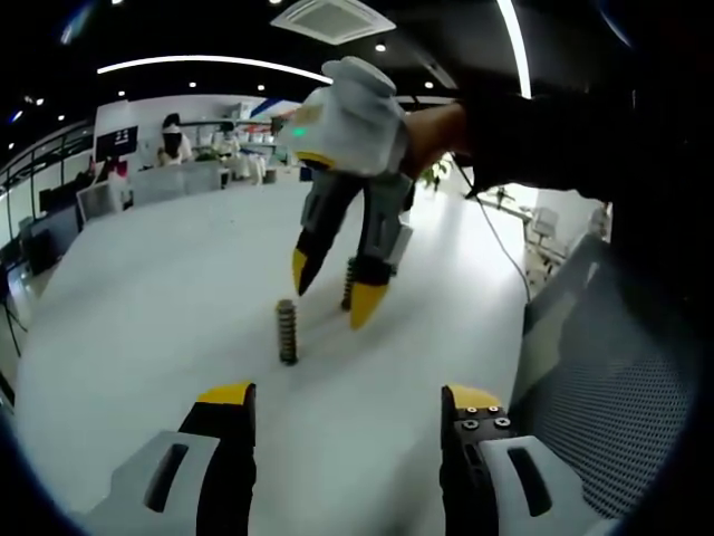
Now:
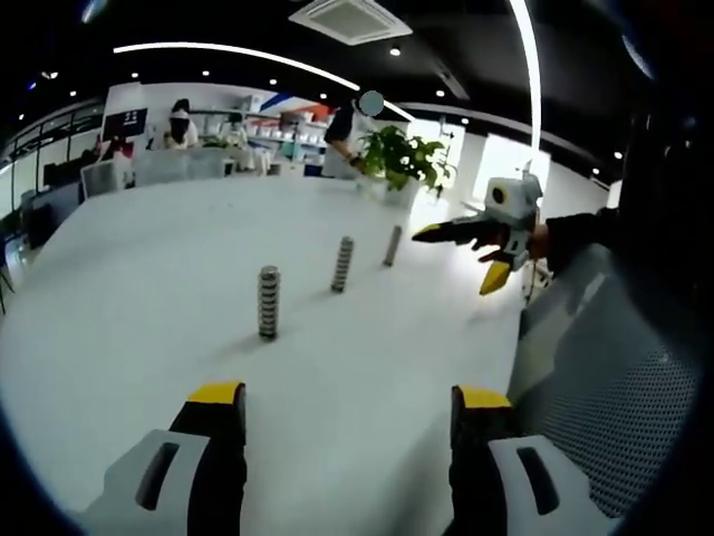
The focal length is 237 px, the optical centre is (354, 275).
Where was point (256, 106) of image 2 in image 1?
[246, 113]
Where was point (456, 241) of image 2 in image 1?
moved
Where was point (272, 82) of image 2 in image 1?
[260, 87]
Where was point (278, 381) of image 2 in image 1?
[301, 400]
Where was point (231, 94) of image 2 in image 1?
[220, 103]
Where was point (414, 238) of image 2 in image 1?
moved
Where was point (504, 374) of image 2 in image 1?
[509, 373]
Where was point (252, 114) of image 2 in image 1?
[243, 121]
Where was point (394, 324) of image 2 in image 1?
[403, 334]
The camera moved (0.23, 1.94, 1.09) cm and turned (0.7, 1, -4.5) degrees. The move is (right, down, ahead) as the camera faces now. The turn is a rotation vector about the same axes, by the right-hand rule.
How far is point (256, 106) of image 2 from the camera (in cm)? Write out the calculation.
Match in image 1: (246, 113)
Lens distortion: too large to triangulate
Depth ≈ 338.6 cm
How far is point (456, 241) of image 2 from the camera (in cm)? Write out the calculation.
Match in image 1: it moved, so can't triangulate
Depth ≈ 33.7 cm
